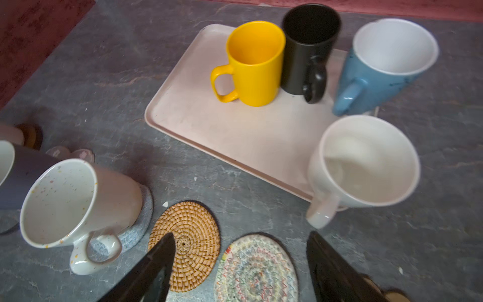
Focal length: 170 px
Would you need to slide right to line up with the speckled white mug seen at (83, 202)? no
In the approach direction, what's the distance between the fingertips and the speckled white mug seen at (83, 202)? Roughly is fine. 13 centimeters more.
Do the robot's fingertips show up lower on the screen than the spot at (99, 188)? Yes.
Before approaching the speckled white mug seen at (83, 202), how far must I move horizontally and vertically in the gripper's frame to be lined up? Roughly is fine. It's 23 centimeters left and 10 centimeters down in the gripper's frame.
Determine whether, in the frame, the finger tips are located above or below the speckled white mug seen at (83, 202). The finger tips appear below the speckled white mug seen at (83, 202) in the frame.
